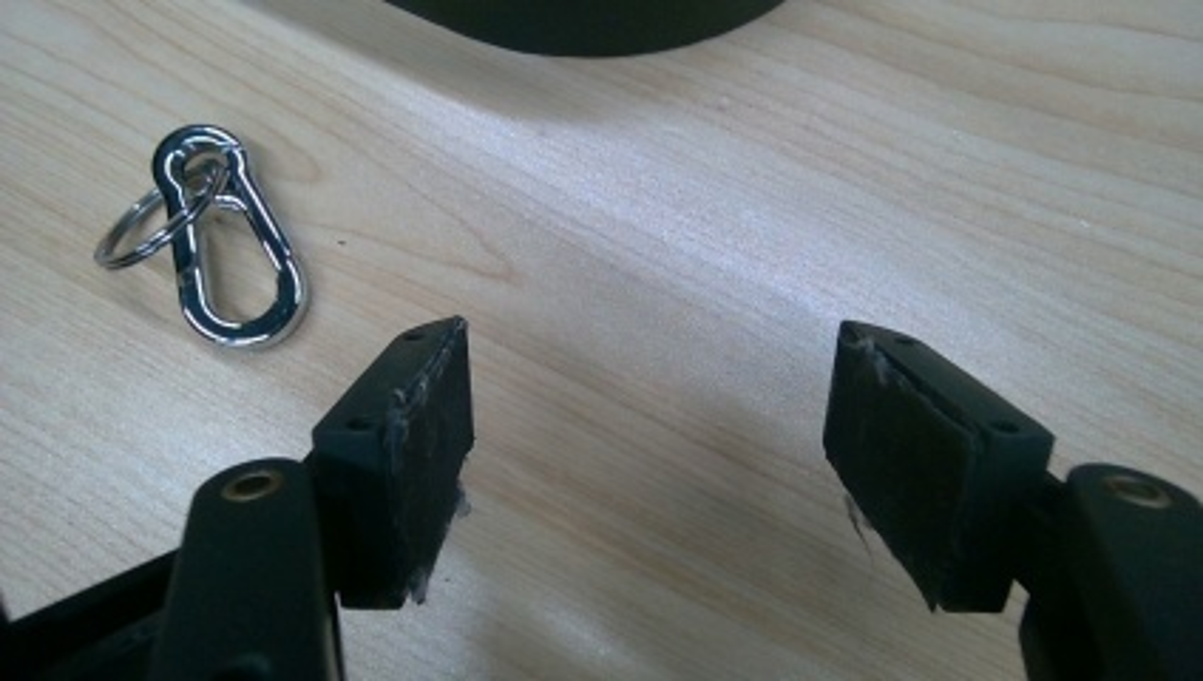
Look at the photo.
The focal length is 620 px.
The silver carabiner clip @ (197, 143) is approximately 2.1cm in width.
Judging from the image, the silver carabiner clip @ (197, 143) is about 4.7cm long.
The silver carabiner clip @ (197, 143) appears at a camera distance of 12.6cm.
